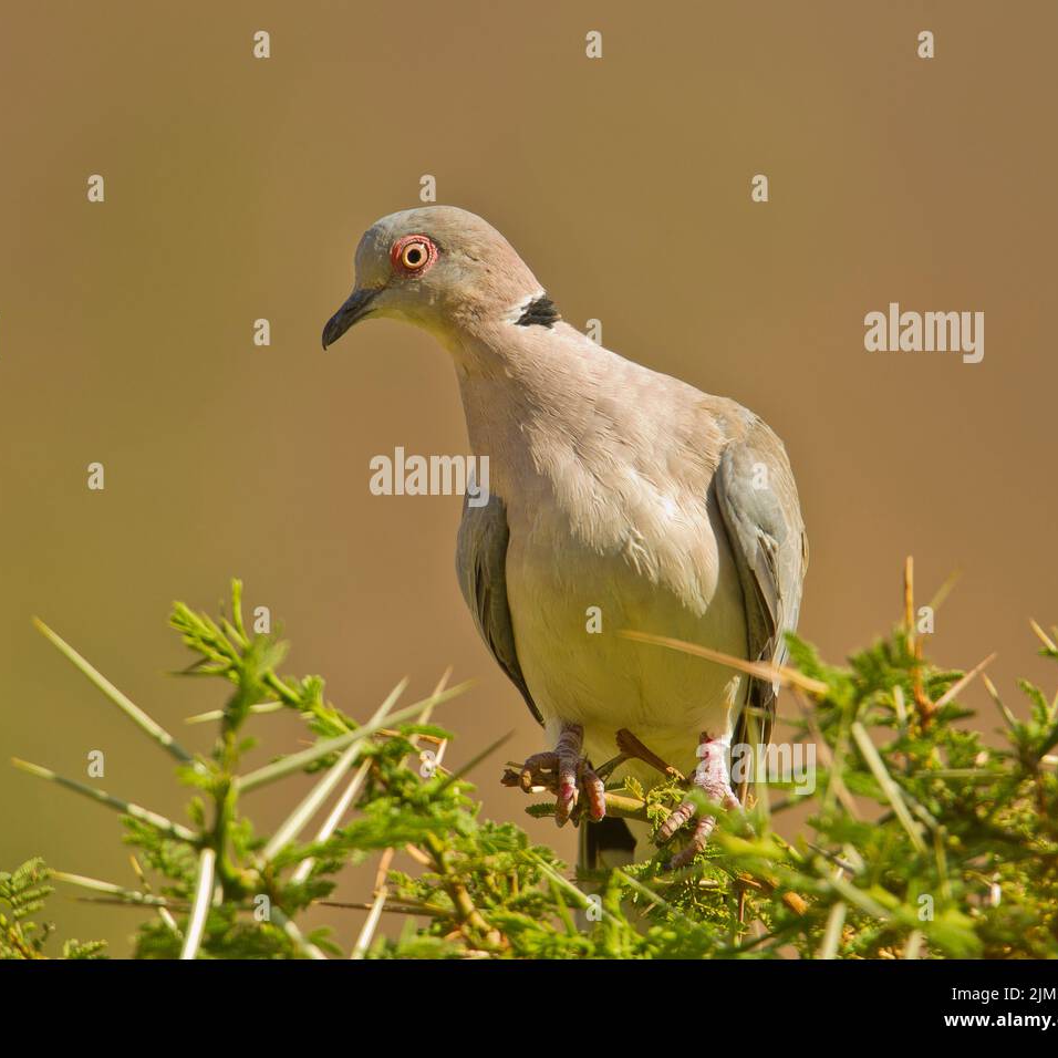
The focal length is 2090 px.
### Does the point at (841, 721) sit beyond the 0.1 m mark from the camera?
yep

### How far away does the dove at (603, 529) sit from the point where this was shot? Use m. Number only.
0.465

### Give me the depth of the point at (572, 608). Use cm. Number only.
47.3

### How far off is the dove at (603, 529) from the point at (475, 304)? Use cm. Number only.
7.0

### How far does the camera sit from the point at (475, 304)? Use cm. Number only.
50.0

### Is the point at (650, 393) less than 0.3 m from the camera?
nope

